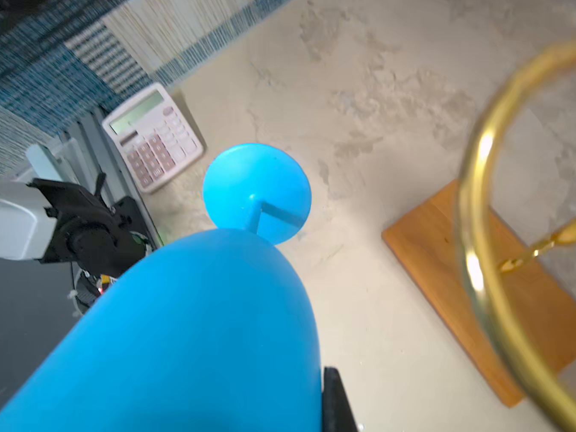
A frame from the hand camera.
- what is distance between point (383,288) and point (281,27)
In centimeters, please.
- 47.4 cm
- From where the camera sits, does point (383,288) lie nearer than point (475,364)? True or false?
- false
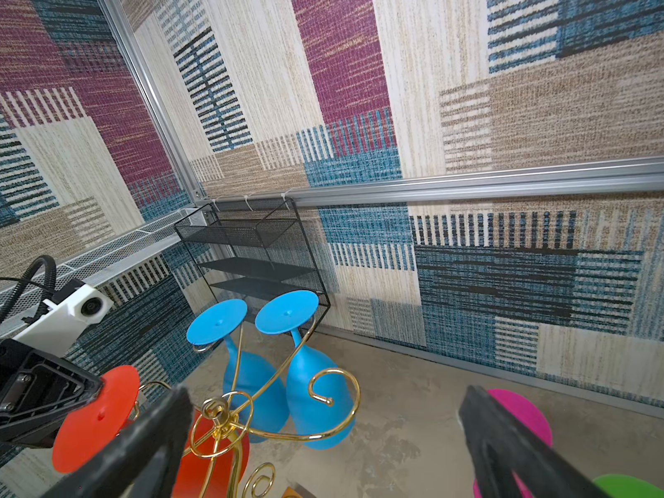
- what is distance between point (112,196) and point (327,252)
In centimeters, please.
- 55.5 cm
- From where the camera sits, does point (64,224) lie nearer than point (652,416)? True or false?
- false
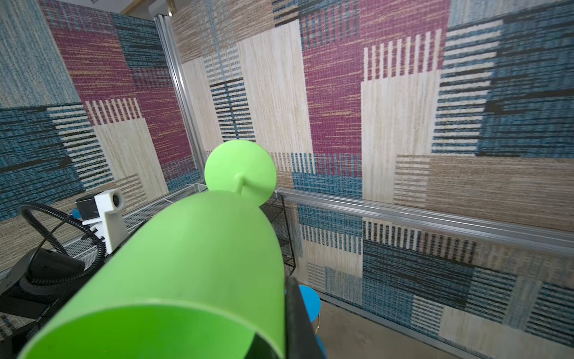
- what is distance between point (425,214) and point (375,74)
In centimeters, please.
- 30.1 cm
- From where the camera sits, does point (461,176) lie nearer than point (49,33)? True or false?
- true
